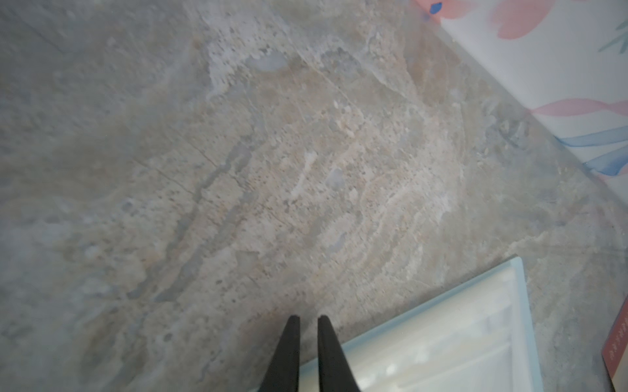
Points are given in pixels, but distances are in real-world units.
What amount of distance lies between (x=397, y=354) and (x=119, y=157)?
0.155 m

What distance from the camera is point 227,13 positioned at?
9.6 cm

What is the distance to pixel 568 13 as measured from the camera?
158 mm

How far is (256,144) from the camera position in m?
0.097

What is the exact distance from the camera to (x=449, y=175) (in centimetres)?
14.9

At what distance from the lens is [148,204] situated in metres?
0.080

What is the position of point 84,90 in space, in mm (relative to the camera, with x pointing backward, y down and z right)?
(-75, -35, -77)

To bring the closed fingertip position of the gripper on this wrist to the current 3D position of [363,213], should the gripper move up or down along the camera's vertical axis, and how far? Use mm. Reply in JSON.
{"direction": "up", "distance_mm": 44}

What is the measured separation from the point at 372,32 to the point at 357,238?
4.46 inches

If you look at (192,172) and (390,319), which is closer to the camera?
(192,172)

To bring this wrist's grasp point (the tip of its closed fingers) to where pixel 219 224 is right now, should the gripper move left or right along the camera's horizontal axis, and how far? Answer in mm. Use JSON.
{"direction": "left", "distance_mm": 37}

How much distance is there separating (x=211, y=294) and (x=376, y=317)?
8.4 cm

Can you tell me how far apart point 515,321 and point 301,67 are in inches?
8.99

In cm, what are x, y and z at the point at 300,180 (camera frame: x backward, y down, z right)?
(-10.5, -0.9, -0.4)

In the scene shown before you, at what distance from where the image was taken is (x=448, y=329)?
5.42 inches

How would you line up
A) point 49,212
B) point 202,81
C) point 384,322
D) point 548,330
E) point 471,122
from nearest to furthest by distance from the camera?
point 49,212 → point 202,81 → point 384,322 → point 471,122 → point 548,330

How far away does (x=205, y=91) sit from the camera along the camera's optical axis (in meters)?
0.090

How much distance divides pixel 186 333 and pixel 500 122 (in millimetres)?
250

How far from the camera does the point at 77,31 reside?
0.247 feet

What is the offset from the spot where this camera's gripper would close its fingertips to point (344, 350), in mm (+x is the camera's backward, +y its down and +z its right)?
(-12, 19, 17)

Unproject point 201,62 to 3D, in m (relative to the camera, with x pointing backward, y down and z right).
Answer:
(-0.091, -0.053, -0.045)

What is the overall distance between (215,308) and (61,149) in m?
0.072

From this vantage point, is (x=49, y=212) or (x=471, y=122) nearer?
(x=49, y=212)

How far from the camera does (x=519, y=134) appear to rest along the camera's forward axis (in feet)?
0.630

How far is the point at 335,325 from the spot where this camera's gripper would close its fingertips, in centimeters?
1.8

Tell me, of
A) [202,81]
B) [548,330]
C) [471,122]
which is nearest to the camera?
[202,81]

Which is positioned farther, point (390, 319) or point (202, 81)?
point (390, 319)
